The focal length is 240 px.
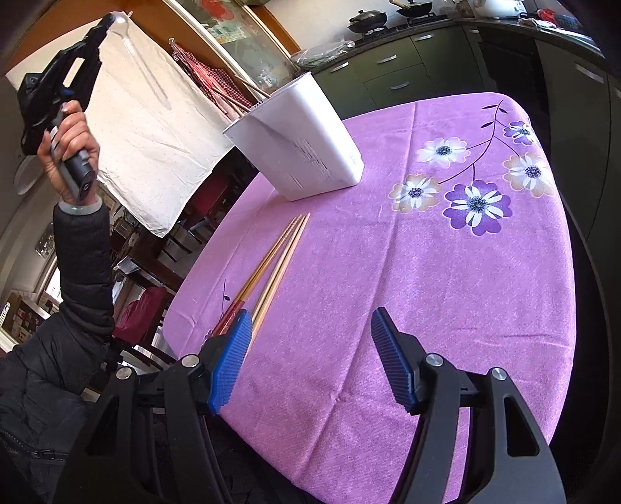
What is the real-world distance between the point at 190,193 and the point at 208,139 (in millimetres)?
366

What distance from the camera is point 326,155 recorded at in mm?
279

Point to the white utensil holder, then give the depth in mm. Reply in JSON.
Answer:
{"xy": [303, 151], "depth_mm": 284}

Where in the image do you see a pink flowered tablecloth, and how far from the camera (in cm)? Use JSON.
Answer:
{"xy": [446, 279], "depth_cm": 16.8}

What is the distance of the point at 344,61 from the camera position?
122.6cm

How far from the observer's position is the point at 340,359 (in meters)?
0.182

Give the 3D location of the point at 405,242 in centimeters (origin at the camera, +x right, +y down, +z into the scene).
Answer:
(9.1, -1.3, 21.1)

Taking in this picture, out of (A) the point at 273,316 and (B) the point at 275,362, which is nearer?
(B) the point at 275,362

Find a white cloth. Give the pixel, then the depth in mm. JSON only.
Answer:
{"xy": [155, 135], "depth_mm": 872}

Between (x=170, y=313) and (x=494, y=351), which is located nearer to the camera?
(x=494, y=351)

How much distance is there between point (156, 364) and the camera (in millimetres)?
1617

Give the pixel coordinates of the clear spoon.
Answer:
[129, 46]

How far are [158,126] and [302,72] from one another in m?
1.160

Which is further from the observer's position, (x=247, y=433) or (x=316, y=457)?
(x=247, y=433)

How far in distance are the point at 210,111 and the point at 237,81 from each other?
0.225m

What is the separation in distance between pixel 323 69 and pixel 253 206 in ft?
4.925

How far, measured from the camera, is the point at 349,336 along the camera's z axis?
191 mm

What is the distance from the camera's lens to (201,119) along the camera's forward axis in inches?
43.99

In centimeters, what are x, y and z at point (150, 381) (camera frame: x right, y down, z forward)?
(-5.9, 4.7, 6.6)

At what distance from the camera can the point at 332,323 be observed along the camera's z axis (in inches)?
8.19

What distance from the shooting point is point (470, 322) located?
0.137 metres
